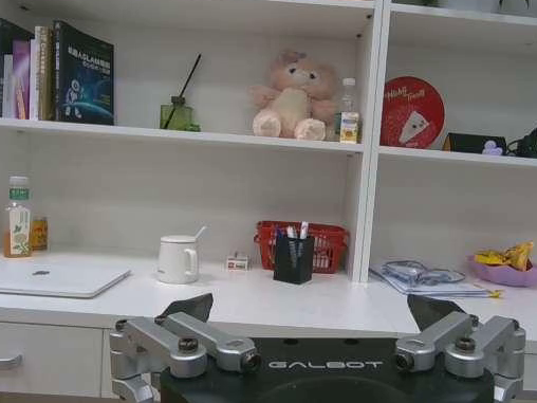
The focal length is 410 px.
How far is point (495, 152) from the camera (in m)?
1.075
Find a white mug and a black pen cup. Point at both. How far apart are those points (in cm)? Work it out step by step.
White mug: at (177, 262), depth ≈ 90.5 cm
Black pen cup: at (294, 254), depth ≈ 98.4 cm
Gap in the image plane ≈ 25.8 cm
Depth gap = 98.4 - 90.5 = 7.9 cm
Total distance = √(gap in the image plane² + depth gap²) = √(25.8² + 7.9²) = 27.0 cm
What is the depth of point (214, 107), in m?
1.241
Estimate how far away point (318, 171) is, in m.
1.262
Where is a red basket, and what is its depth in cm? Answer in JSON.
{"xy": [330, 236], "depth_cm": 109.8}
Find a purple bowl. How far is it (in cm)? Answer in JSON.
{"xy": [503, 275], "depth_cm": 110.7}
